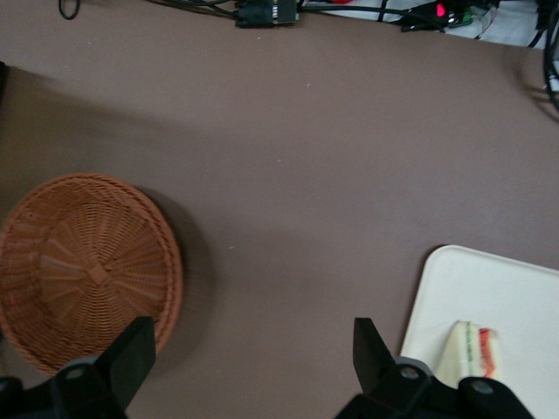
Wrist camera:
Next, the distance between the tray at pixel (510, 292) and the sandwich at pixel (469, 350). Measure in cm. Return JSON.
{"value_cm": 9.4}
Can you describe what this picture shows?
A brownish-grey table is seen from above with a round woven basket on the left, a white tray holding a striped, sandwich-like wedge on the right, black gripper parts at the bottom and cables along the top.
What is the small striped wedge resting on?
A white tray or board
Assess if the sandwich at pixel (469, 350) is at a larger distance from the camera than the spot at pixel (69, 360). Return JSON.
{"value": false}
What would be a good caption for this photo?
A robot's view of an empty wicker basket and a sandwich-like wedge on a white tray.
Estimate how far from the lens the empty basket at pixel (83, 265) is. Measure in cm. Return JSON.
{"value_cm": 50.4}
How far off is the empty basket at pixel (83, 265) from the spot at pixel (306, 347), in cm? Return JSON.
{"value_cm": 35.0}
